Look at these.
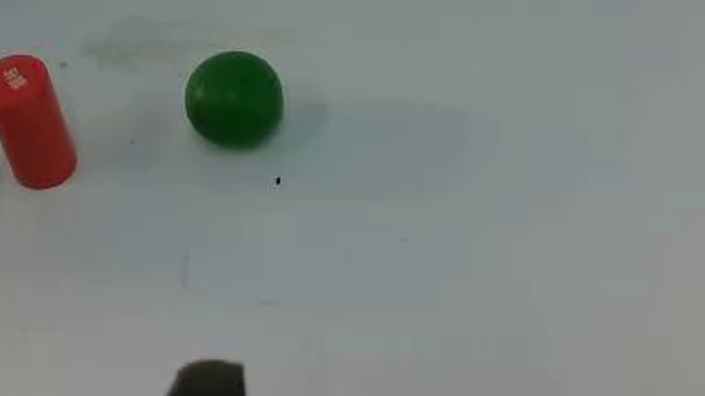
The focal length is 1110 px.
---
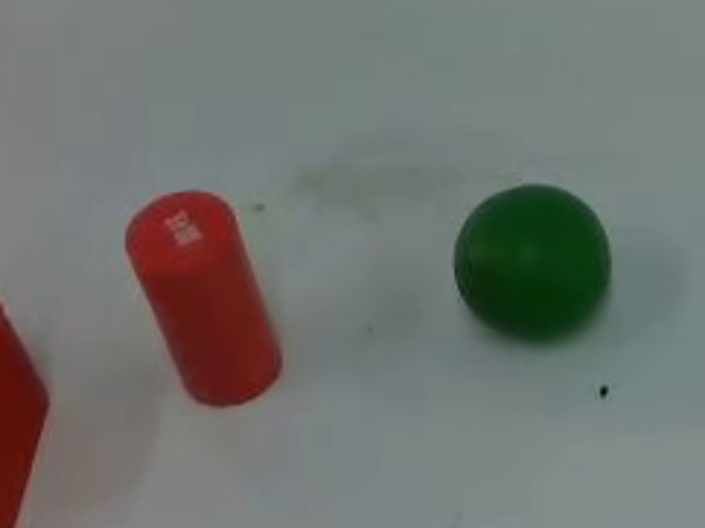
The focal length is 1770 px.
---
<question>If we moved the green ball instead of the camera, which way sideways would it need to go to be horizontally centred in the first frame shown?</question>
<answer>Right</answer>
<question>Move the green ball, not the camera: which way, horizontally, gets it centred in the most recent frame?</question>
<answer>Left</answer>
